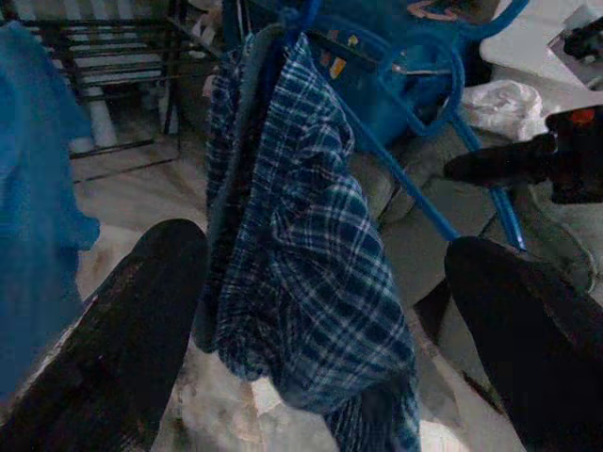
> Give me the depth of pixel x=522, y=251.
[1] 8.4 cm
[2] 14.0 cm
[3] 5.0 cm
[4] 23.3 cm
1
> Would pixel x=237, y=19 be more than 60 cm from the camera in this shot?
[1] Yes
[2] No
1
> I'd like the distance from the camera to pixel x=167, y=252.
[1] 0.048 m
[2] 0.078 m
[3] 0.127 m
2
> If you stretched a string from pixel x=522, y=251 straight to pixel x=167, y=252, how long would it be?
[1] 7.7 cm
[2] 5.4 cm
1
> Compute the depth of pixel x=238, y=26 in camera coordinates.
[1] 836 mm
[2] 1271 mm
1
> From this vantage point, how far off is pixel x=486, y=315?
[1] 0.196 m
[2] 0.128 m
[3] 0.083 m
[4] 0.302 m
3
